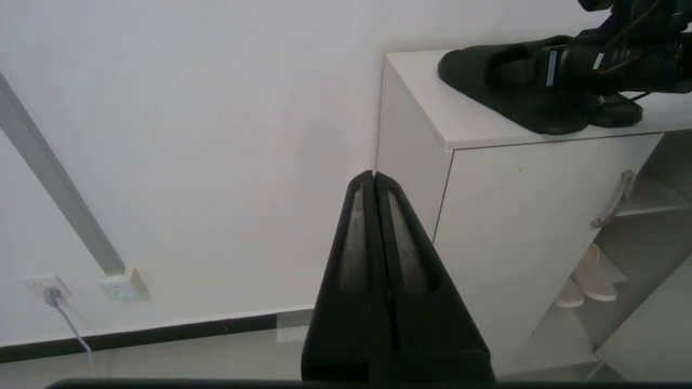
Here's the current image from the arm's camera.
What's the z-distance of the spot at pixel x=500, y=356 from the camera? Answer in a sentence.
The camera is separated from the spot at pixel x=500, y=356 by 71.1 cm.
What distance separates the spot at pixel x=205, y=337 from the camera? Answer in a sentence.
The photo places the spot at pixel x=205, y=337 at a depth of 98.9 cm.
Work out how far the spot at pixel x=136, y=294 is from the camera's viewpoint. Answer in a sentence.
The distance between the camera and the spot at pixel x=136, y=294 comes out to 81.0 cm.
